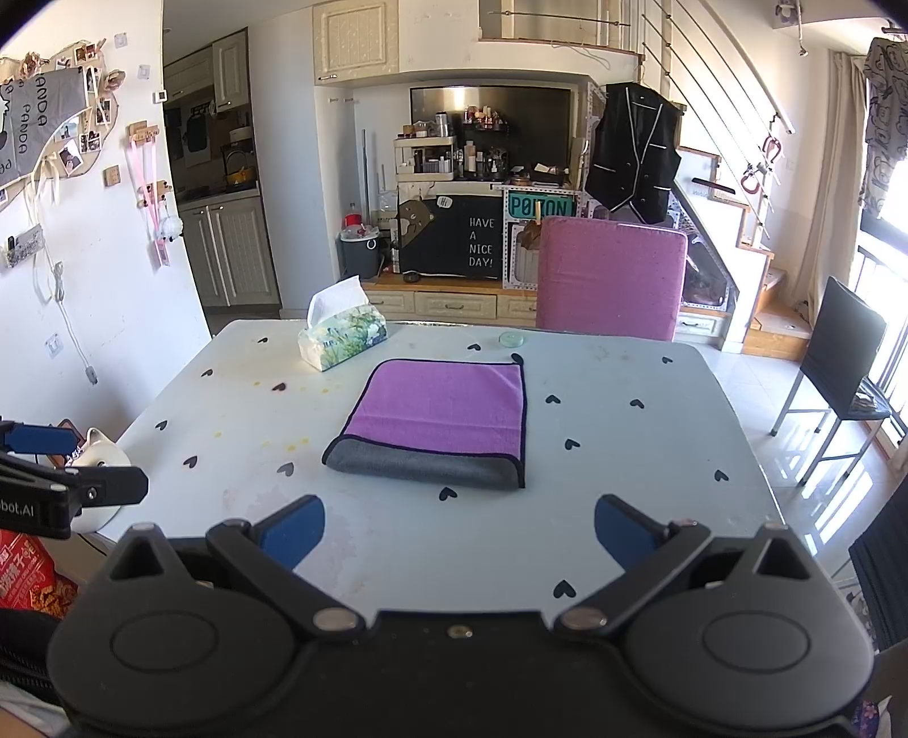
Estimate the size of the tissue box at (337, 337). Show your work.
Real size: about 18.6 cm
Edge pixels: (302, 356), (382, 315)
Apparent size = sqrt((382 - 302)^2 + (356 - 315)^2) = 90 px
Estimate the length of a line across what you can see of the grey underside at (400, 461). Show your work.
Real size: about 27.6 cm
Edge pixels: (330, 453), (518, 476)
Apparent size = sqrt((518 - 330)^2 + (476 - 453)^2) = 189 px
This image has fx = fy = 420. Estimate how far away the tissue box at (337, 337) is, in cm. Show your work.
Depth = focal length * real size / apparent size = 420 * 18.6 / 90 = 86.8 cm
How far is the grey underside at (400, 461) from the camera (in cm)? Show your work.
Depth = focal length * real size / apparent size = 420 * 27.6 / 189 = 61.3 cm
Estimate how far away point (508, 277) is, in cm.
228.4
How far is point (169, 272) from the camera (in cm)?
117.4
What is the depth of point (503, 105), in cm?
204.4
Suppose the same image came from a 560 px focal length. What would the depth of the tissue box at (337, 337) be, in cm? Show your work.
Depth = focal length * real size / apparent size = 560 * 18.6 / 90 = 115.7 cm
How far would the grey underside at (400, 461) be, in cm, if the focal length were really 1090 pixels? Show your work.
Depth = focal length * real size / apparent size = 1090 * 27.6 / 189 = 159.2 cm
